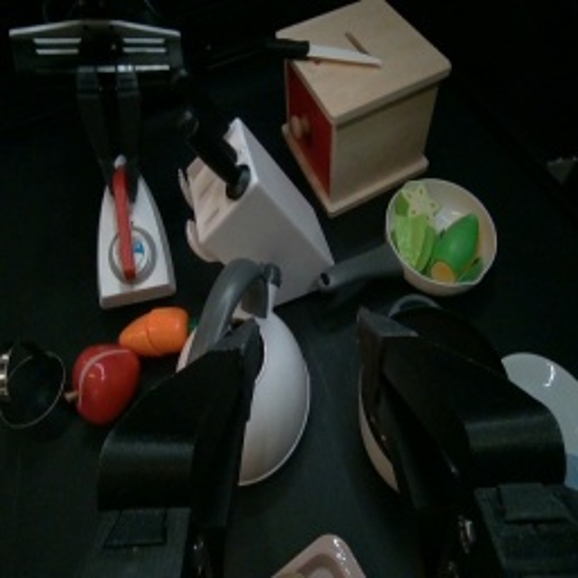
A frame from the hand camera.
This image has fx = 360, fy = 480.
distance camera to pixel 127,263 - 38 cm
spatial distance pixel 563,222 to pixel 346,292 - 30 cm
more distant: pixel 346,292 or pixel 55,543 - pixel 346,292
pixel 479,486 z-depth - 7 cm
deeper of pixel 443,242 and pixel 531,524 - pixel 443,242
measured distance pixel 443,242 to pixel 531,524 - 37 cm
